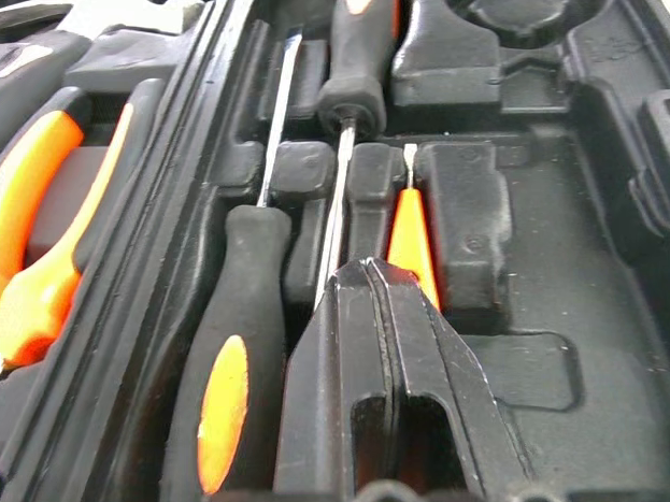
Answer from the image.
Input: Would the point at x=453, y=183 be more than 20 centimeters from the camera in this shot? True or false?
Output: False.
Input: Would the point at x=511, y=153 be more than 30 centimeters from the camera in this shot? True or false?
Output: False.
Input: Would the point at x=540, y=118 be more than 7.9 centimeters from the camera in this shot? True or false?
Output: True.
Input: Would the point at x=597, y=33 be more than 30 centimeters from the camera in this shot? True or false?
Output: False.
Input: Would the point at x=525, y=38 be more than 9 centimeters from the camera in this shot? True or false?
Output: True.
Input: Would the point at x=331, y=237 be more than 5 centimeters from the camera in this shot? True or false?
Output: True.
